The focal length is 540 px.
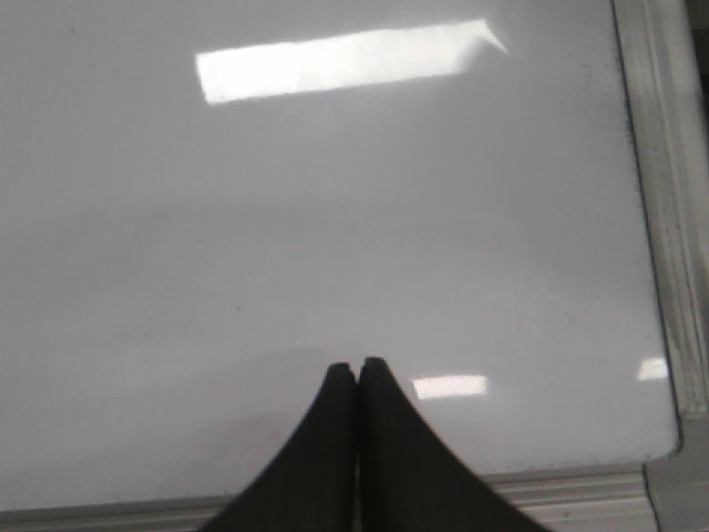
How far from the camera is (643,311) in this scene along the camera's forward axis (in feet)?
0.473

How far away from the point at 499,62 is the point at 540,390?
0.301ft

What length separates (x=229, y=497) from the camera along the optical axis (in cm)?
13.9

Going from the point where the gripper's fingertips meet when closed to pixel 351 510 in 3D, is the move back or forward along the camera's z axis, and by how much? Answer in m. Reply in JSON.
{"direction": "back", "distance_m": 0.051}

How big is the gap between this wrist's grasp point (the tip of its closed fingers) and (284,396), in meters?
0.032

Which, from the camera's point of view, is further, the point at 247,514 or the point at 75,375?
the point at 75,375

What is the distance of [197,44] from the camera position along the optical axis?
15.6 centimetres

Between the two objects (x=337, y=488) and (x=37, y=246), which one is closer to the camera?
(x=337, y=488)

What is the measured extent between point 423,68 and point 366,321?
0.074 metres

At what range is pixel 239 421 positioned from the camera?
14.1cm

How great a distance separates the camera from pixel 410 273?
147 mm

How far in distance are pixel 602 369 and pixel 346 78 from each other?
105 mm

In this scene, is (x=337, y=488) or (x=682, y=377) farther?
(x=682, y=377)

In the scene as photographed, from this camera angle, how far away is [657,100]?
5.97 inches

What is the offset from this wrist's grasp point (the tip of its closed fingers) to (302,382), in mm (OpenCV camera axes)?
(-15, 2, 25)

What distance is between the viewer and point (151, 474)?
139 mm

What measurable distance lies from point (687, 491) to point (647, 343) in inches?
1.42

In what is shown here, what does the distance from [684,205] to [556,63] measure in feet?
0.172

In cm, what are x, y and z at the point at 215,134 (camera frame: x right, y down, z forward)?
(-4.0, -3.4, 15.3)

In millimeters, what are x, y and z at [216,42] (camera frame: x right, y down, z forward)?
(-41, -61, 156)

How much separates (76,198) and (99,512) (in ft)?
0.270

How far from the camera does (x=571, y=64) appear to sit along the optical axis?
156 mm

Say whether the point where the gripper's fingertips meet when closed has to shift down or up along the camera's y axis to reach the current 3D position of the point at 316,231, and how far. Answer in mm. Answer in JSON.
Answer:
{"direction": "up", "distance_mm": 38}

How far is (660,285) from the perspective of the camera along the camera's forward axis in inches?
5.69

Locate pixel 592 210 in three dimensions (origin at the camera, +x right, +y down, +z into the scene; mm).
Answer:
(64, -12, 149)
